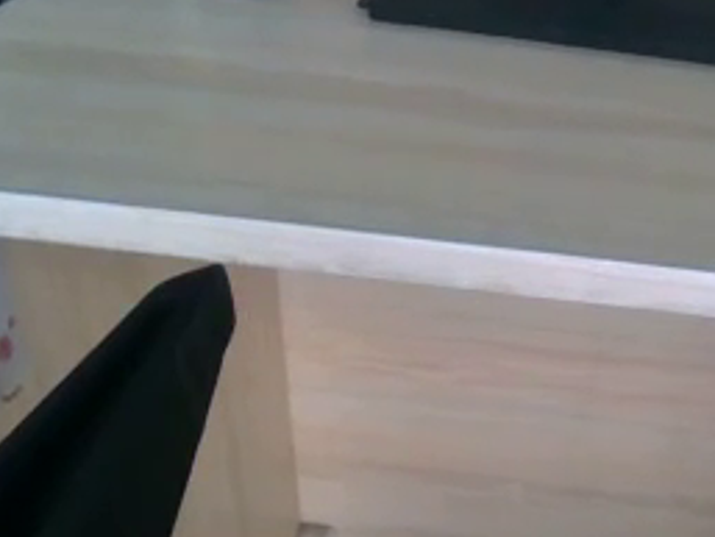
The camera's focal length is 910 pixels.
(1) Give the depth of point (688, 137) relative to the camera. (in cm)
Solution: 38.8 cm.
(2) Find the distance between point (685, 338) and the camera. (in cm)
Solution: 87.7 cm.
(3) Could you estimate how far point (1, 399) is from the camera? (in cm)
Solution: 52.1 cm.
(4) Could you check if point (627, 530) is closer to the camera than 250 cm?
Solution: Yes.
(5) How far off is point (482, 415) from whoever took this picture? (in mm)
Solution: 987 mm.
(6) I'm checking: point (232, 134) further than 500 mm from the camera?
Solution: No.
